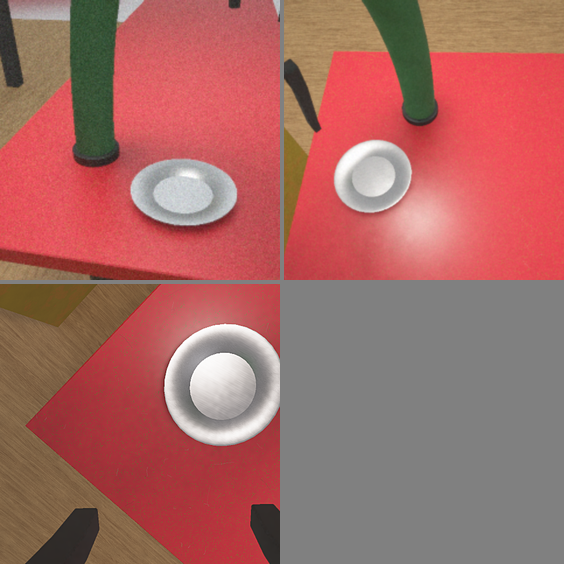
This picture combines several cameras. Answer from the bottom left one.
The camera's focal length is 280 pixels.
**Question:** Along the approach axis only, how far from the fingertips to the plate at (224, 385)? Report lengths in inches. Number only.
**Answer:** 11.9

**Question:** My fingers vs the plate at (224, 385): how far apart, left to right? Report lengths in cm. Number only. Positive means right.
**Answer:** 7.6

